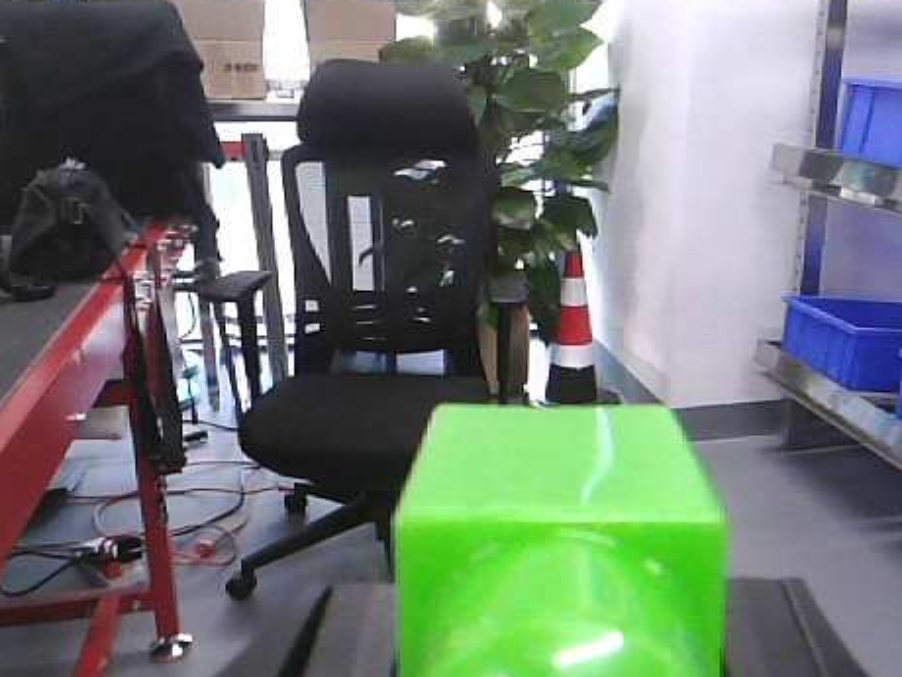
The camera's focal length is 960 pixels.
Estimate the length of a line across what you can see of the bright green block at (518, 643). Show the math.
Physical span ≈ 2.9 cm
Edges: (399, 643), (722, 643)
Span in pixels = 722 - 399 = 323 px
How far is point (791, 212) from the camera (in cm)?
259.6
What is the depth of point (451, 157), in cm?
218.8
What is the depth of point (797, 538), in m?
2.289
